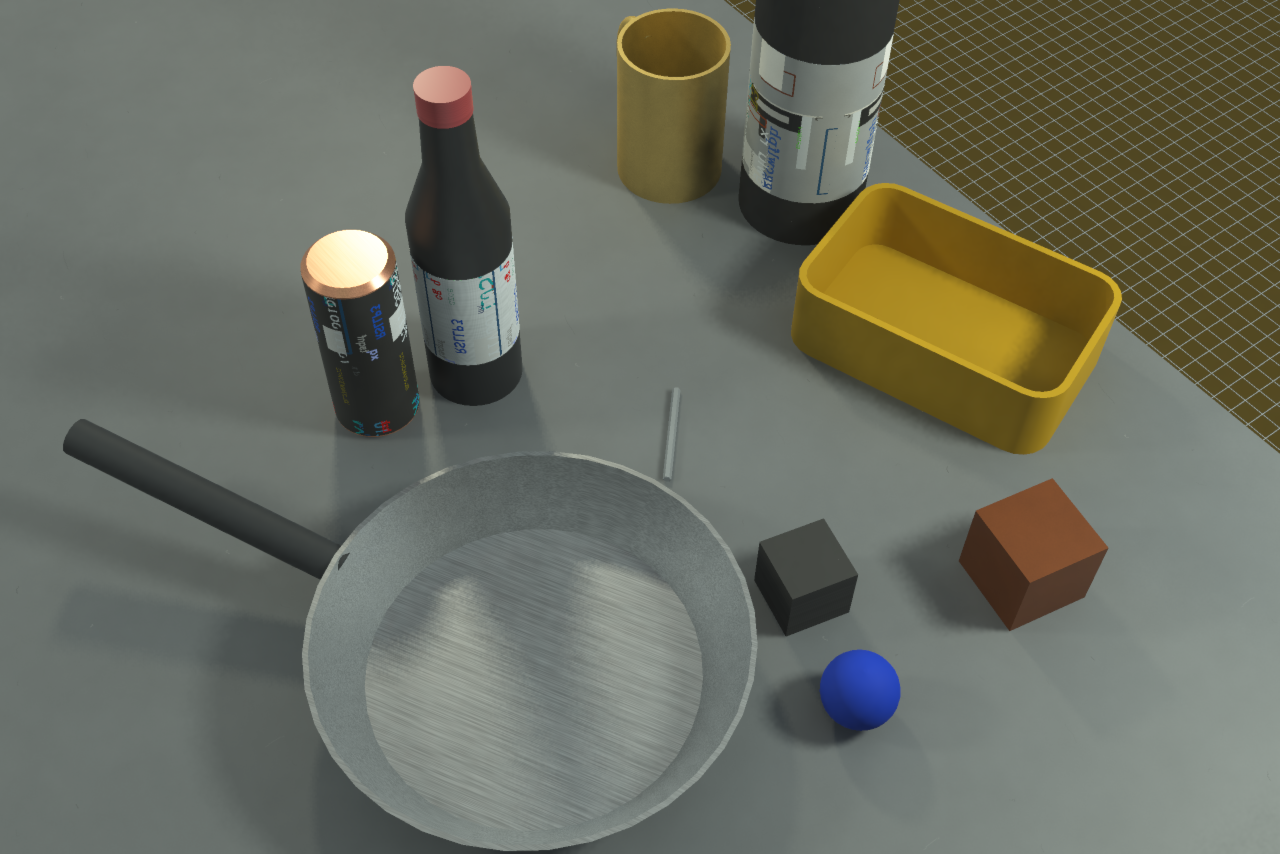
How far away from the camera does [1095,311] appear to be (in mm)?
943

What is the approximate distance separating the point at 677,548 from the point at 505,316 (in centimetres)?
17.5

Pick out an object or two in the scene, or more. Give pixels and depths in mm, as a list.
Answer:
- bin (957, 310): 977 mm
- block (1031, 553): 801 mm

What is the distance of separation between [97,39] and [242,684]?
1.960 feet

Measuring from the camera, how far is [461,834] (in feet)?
2.343

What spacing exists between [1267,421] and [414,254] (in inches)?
56.10

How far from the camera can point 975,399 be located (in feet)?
2.927

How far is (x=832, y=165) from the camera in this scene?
0.960m

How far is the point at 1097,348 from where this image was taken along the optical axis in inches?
35.83

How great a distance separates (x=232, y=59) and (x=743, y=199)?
422 millimetres

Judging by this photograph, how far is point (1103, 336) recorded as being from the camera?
90.8 cm

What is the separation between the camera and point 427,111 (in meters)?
0.759

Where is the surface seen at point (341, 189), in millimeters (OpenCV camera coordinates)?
(-213, -170, 1046)

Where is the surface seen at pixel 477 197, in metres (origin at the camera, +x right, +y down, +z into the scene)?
(-0.089, -0.126, 0.806)

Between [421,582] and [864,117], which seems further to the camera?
[864,117]

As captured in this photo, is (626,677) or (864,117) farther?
(864,117)

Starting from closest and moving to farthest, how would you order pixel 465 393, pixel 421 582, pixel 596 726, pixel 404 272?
1. pixel 596 726
2. pixel 421 582
3. pixel 465 393
4. pixel 404 272

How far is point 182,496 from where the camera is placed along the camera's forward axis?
31.87 inches
